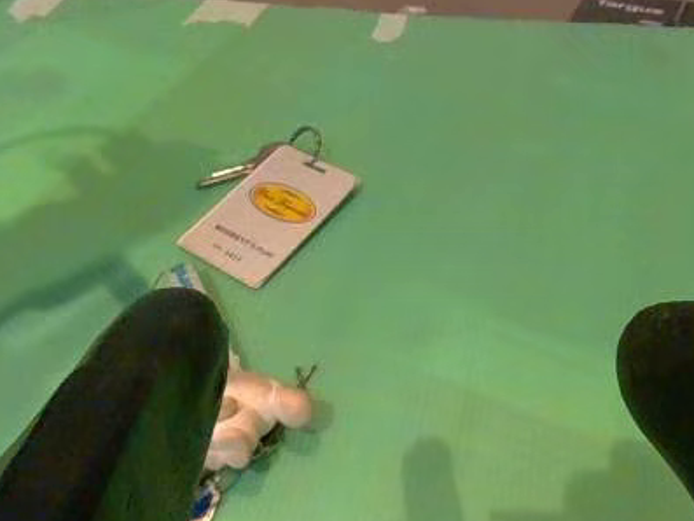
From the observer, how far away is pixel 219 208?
338 millimetres

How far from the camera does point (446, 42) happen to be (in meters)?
0.43

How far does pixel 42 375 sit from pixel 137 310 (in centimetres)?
21.9

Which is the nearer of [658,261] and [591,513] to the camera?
[591,513]

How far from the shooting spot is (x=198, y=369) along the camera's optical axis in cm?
8.9

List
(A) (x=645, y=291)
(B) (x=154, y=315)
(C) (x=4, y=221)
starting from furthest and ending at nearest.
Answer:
(C) (x=4, y=221)
(A) (x=645, y=291)
(B) (x=154, y=315)

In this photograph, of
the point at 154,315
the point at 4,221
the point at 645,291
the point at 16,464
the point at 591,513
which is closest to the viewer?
the point at 16,464

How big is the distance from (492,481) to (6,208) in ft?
0.88

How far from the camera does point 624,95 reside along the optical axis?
1.237ft

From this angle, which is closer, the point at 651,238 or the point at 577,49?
the point at 651,238

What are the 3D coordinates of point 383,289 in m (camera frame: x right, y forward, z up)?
(0.016, 0.299, -0.013)

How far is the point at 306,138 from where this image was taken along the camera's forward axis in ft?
1.23

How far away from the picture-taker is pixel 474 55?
415 millimetres

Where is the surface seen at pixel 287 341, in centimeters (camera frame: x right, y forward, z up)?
(-2.4, 28.4, -3.3)

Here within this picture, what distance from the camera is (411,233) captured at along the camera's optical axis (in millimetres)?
320

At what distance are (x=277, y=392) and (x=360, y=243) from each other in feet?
0.31

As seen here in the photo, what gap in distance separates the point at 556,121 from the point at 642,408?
295 millimetres

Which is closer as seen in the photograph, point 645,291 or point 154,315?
point 154,315

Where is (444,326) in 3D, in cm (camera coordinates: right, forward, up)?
(4.0, 28.2, -2.7)

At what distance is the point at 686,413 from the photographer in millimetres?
85

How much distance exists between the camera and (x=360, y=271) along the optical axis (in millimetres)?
307

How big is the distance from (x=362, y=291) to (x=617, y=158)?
14.9 centimetres

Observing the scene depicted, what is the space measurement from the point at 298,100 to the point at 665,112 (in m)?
0.20
